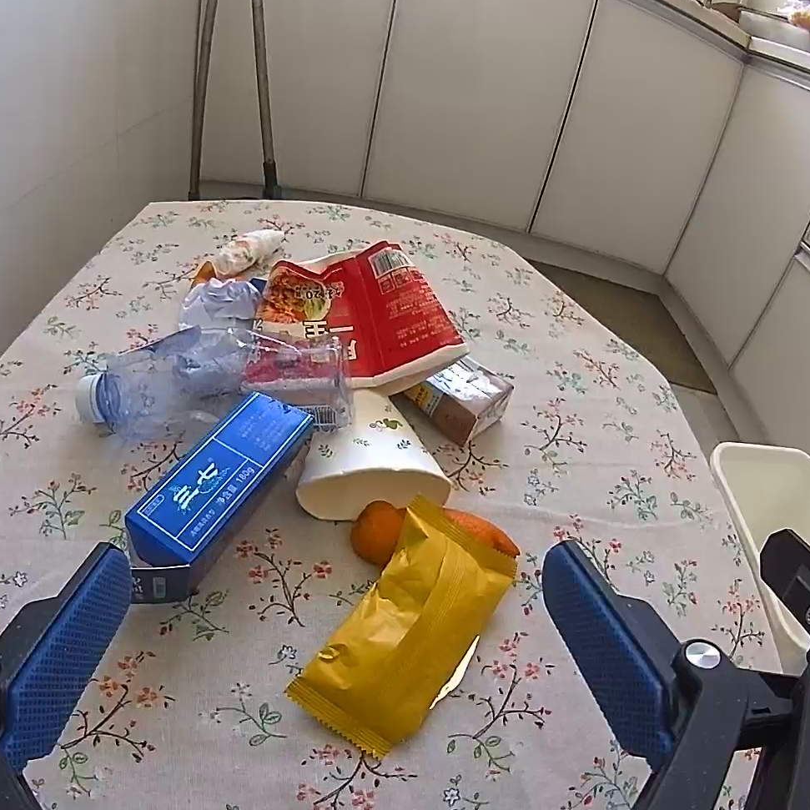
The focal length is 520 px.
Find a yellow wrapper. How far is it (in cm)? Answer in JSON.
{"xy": [374, 681], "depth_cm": 21.0}
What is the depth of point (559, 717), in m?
0.220
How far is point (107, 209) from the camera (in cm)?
72.2
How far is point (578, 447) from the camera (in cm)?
36.9
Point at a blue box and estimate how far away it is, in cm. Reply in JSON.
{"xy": [179, 526], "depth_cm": 22.1}
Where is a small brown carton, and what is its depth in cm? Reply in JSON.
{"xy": [462, 399], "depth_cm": 34.0}
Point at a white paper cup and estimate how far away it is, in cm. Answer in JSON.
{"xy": [374, 459], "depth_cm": 28.3}
